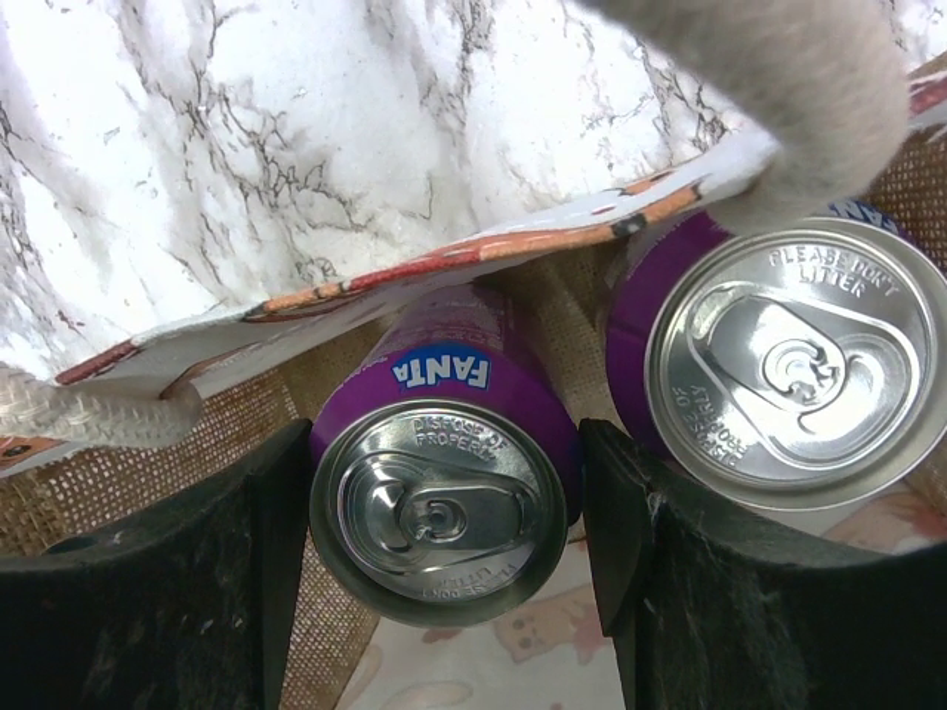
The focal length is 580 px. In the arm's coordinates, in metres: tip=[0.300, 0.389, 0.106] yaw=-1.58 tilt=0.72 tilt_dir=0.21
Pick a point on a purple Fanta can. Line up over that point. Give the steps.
Purple Fanta can: at (440, 511)
Going straight down, the gripper lands at: (449, 429)
Gap right in the picture ≈ 0.006 m
Gap up in the picture ≈ -0.005 m
Picture right, in the arm's axes = (cos(yaw), sin(yaw)) = (cos(-1.58), sin(-1.58)) = (-0.009, -1.000)
Picture up, in the arm's axes = (-sin(yaw), cos(yaw)) = (1.000, -0.009)
Move = gap right · picture right + gap up · picture up = 0.006 · (-0.009, -1.000) + (-0.005) · (1.000, -0.009) = (-0.005, -0.006) m
Target = tip + move = (0.300, 0.389) + (-0.005, -0.006) = (0.295, 0.383) m
Distance to move = √((-0.005)² + (-0.006)²) = 0.008 m
Lined up already (within 0.02 m)? 0.008 < 0.02, so yes
